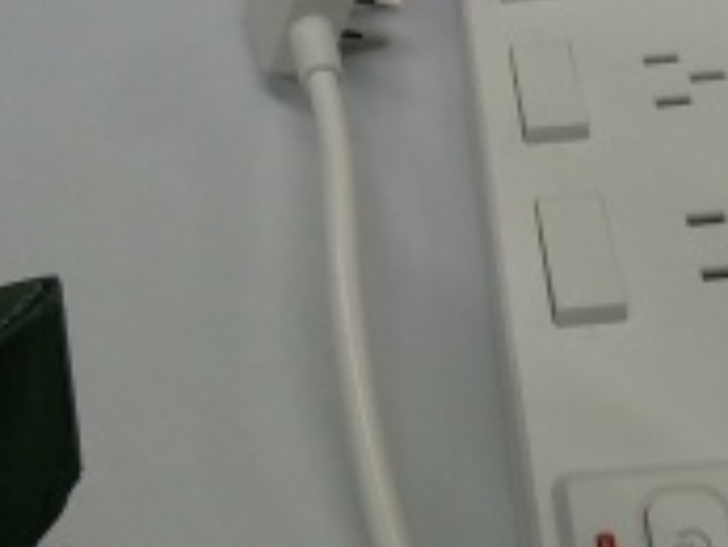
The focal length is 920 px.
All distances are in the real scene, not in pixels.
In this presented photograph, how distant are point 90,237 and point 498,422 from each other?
0.359 feet

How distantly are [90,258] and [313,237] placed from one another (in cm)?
5.4

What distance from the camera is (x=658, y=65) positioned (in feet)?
0.667

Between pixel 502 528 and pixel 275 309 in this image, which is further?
pixel 275 309

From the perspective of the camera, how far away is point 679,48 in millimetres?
205

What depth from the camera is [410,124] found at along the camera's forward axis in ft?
0.770

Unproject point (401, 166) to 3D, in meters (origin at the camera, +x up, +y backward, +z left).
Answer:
(0.027, -0.228, -0.010)

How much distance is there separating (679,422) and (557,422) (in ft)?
0.070

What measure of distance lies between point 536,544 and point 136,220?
12.7 cm

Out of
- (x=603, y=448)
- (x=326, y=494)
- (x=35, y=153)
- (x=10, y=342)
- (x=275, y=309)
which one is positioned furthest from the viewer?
(x=35, y=153)

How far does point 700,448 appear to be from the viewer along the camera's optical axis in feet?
0.517

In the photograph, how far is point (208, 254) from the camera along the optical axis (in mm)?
221

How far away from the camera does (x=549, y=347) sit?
17.1cm

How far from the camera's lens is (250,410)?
19.8cm

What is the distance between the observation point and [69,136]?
0.803ft

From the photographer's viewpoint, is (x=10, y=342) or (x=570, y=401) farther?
(x=570, y=401)

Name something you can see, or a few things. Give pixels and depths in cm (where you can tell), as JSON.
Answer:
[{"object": "white cable", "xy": [364, 380]}, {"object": "white power strip", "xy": [688, 254], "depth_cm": 17.8}]

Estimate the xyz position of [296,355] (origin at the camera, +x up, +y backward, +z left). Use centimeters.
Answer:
(-1.8, -20.4, 1.5)
